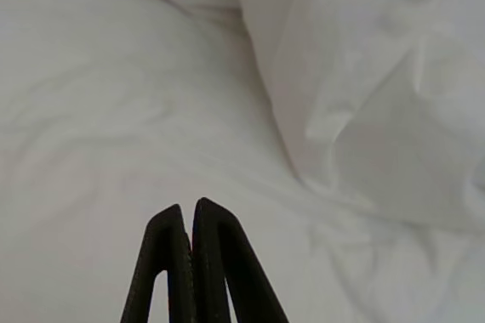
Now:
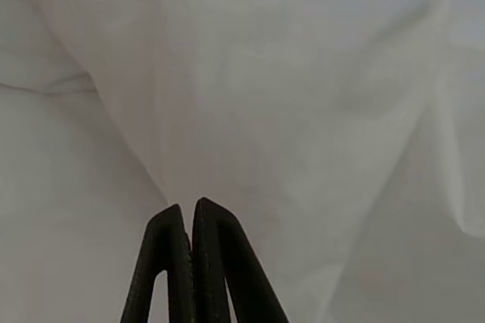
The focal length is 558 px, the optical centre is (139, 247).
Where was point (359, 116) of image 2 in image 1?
[394, 35]
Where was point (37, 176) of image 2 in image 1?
[182, 52]
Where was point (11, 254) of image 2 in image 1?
[164, 84]
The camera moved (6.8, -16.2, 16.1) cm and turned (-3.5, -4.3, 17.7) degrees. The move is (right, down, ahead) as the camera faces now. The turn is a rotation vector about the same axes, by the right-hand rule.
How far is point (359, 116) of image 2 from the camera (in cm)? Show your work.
In image 1: (394, 35)
Lens distortion: small
Without the rotation = (394, 35) rotated by (3.5, 4.3, -17.7) degrees = (366, -92)
Shift in y = -92 − 116 = -208 px
Pixels from centre = -92 − 247 = -339 px
Depth = (focal length × move down − pixels from centre × move ahead) ÷ shift = (558 × (-16.2) − (-339) × 16.1) ÷ (-208) = (-9039.6 − (-5457.9)) ÷ (-208) = -3581.7 ÷ (-208) = 17.2 cm
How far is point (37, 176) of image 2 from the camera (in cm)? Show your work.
In image 1: (182, 52)
Lens distortion: small
Without the rotation = (182, 52) rotated by (3.5, 4.3, -17.7) degrees = (157, 2)
Shift in y = 2 − 176 = -174 px
Pixels from centre = 2 − 247 = -245 px
Depth = (focal length × move down − pixels from centre × move ahead) ÷ shift = (558 × (-16.2) − (-245) × 16.1) ÷ (-174) = (-9039.6 − (-3944.5)) ÷ (-174) = -5095.1 ÷ (-174) = 29.3 cm
